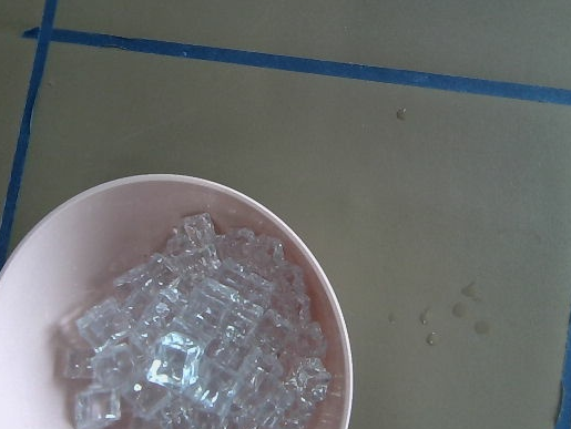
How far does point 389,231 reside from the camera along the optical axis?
0.34m

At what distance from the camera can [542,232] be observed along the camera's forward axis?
324mm

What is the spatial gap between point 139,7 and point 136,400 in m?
0.27

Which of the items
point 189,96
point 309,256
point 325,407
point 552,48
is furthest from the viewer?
point 189,96

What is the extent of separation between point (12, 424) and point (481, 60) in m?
0.36

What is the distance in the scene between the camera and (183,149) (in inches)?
14.55

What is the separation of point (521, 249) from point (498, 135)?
7.6 centimetres

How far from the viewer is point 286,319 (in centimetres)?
31.6

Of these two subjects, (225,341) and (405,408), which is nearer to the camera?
(225,341)

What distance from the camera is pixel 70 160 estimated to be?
38.5 cm

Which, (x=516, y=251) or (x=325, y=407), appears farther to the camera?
(x=516, y=251)

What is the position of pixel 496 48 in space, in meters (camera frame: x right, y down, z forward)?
(0.140, -0.111, 0.331)

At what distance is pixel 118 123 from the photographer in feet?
1.24

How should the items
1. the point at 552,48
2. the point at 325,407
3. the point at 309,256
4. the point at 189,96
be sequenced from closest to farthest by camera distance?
the point at 309,256 → the point at 325,407 → the point at 552,48 → the point at 189,96

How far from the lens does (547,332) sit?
1.057ft

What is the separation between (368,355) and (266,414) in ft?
0.25

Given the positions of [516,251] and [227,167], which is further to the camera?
[227,167]

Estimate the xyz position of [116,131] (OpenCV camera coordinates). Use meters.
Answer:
(-0.123, -0.061, 0.379)

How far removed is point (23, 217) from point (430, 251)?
296 mm

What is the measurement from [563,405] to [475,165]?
16.1 cm

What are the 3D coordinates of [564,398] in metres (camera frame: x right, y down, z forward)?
(0.176, 0.116, 0.320)

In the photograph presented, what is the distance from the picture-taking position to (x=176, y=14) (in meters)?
0.37

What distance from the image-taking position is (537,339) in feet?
1.06
